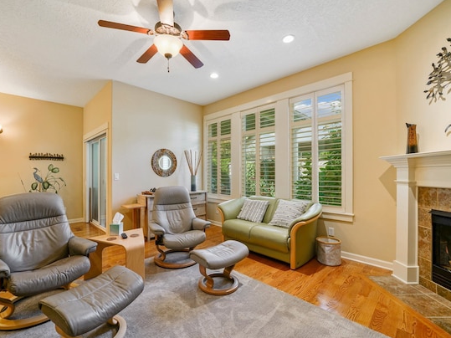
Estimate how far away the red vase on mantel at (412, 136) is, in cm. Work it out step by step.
Edge pixels: (411, 123), (412, 153)
Actual span ≈ 34.4 cm
Span in pixels = sqrt((412 - 411)^2 + (153 - 123)^2) = 30 px
Focal length ≈ 210 px
Depth = focal length * actual span / span in pixels = 210 * 34.4 / 30 = 240.8 cm
